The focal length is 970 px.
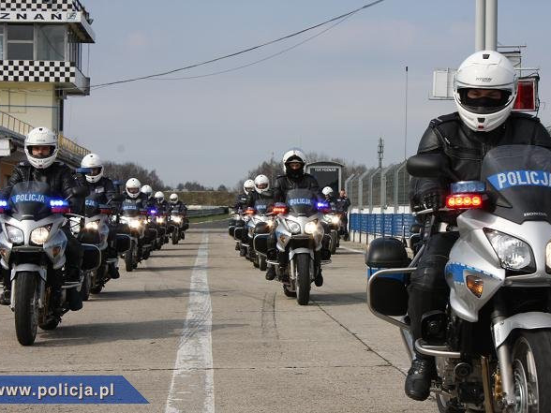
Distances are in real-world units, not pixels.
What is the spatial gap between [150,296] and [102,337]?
4166mm

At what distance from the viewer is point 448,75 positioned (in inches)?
676

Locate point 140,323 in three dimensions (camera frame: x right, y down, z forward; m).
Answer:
(-1.40, 1.21, 9.99)

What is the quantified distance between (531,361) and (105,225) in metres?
10.00

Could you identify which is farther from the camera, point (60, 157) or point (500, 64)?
point (60, 157)

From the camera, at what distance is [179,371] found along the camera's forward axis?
698 centimetres

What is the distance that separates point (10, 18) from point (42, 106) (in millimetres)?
5439

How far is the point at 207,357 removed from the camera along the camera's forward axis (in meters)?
7.63

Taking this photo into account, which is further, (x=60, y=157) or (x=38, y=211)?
(x=60, y=157)

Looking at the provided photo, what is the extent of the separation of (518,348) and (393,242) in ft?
5.10

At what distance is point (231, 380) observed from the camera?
6.63 m

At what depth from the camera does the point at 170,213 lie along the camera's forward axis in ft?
119

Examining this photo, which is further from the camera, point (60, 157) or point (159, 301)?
point (60, 157)

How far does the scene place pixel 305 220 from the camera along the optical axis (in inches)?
485

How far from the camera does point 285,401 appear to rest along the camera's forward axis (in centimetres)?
596

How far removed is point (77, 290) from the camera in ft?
30.3

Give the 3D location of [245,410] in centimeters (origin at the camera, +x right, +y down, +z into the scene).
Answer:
(-17, 120, 570)

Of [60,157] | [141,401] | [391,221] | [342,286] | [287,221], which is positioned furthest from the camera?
[60,157]

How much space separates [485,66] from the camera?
4.95 metres

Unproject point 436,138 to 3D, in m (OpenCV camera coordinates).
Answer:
(0.84, -0.36, 5.06)

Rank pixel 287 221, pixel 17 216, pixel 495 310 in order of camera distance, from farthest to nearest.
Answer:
1. pixel 287 221
2. pixel 17 216
3. pixel 495 310

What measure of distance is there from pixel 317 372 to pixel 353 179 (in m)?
34.9

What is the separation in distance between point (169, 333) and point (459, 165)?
15.6 feet
